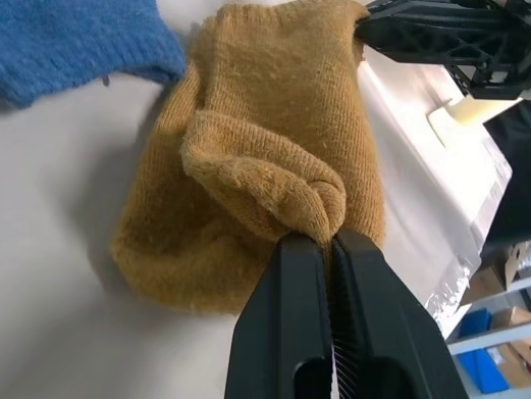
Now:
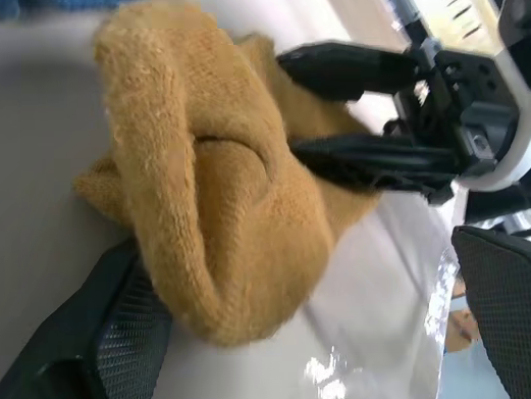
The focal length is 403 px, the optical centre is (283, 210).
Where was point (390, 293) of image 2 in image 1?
hidden
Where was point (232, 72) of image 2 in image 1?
moved
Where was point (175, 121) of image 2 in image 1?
moved
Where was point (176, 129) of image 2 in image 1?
moved
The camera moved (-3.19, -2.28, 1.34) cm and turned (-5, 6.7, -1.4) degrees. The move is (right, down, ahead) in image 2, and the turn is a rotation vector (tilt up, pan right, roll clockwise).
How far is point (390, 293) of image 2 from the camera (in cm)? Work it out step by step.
Match in image 1: hidden, so can't triangulate
Depth by eye ≈ 19.1 cm
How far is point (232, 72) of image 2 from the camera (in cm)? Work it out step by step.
Match in image 1: it moved, so can't triangulate
Depth by eye ≈ 9.1 cm
